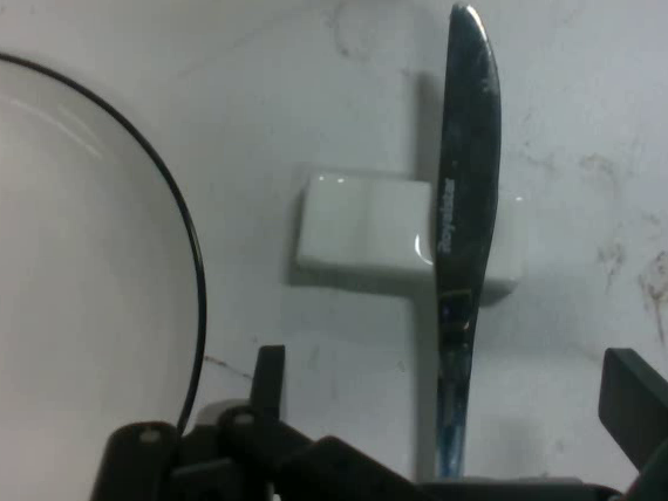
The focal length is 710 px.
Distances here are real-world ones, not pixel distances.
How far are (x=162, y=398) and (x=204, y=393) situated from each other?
0.043 feet

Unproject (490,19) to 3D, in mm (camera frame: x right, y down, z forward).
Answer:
(55, -81, 249)

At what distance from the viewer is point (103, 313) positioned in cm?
23.1

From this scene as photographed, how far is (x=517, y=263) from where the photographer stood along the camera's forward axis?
0.720 feet

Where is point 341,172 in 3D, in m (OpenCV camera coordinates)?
(0.003, -0.027, 0.240)

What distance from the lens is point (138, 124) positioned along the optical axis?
245mm

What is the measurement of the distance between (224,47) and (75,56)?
0.174 ft

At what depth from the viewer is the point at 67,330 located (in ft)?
0.755

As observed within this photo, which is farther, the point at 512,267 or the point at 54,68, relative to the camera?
the point at 54,68

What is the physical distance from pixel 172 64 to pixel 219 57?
0.017m

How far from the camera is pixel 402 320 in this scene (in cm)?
23.1

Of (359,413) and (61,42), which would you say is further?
(61,42)

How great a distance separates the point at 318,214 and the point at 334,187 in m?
0.010

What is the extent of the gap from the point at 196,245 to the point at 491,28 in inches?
4.99

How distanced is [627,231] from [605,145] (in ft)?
0.097

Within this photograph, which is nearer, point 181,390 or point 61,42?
point 181,390

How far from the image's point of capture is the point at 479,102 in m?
0.222

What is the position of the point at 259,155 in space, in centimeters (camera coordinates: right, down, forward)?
(-2.6, -3.3, 24.2)

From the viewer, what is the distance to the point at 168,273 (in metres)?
0.232

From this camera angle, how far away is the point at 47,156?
0.240 m

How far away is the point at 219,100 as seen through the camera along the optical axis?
24.6 cm
